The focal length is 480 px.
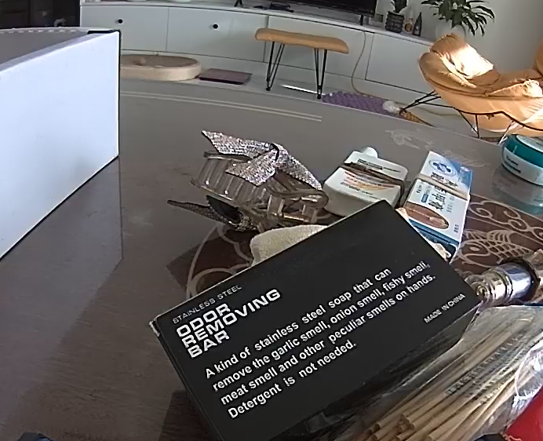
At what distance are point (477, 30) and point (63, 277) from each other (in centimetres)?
305.5

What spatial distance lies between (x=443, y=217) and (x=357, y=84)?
8.708ft

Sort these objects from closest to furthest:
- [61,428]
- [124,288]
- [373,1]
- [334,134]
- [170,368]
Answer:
[61,428] < [170,368] < [124,288] < [334,134] < [373,1]

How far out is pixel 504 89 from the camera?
167.8cm

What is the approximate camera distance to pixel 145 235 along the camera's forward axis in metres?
0.287

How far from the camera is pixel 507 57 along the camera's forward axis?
2.739 metres

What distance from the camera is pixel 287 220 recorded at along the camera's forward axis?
27.0 cm

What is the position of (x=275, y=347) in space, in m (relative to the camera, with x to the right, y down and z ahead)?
(0.001, 0.041, 0.153)

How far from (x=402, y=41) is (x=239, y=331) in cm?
285.1

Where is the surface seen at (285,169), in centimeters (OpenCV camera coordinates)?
(0.8, -3.0, 28.6)

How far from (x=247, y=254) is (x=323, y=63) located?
2526 millimetres

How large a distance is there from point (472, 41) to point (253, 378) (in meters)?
3.120

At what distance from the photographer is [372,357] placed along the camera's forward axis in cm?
14.9

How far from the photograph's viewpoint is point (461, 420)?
13.6 cm

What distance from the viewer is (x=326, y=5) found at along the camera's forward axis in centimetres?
276.3

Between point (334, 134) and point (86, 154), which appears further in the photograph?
point (334, 134)

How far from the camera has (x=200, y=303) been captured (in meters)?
0.165

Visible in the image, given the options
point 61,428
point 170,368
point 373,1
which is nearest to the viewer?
point 61,428

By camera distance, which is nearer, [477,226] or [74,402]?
[74,402]

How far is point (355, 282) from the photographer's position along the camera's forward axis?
0.167 meters

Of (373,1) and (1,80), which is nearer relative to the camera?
(1,80)

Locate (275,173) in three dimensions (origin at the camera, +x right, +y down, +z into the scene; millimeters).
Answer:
(2, -28, 287)

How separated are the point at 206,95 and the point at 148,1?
2.646 m
